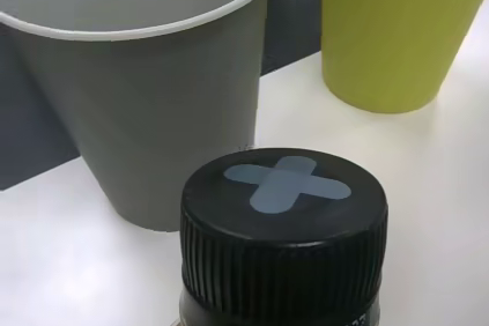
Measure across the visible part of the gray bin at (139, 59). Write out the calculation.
Real size ≈ 16.7 cm
Opposite edges: (26, 64), (260, 64)
Apparent size = 260 - 26 = 234 px
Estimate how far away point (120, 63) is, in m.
0.273
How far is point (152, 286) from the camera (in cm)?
42.0
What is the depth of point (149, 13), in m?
0.441
